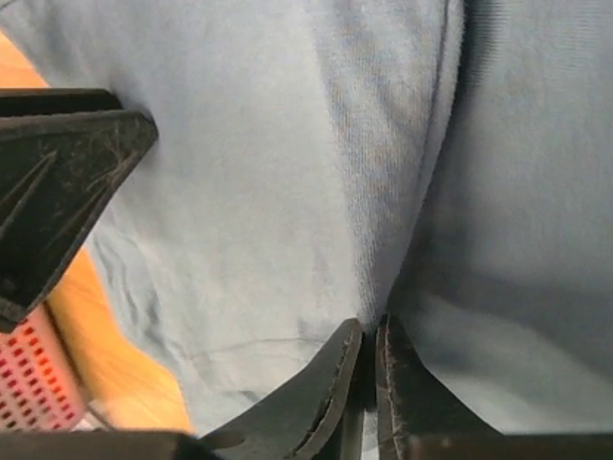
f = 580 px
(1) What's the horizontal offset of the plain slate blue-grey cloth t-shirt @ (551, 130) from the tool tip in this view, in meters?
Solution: 0.04 meters to the right
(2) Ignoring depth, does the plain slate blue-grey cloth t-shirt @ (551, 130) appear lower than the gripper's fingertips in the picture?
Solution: no
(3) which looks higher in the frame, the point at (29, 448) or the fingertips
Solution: the fingertips
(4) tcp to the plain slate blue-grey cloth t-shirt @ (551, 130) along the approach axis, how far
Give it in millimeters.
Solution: approximately 12 millimeters
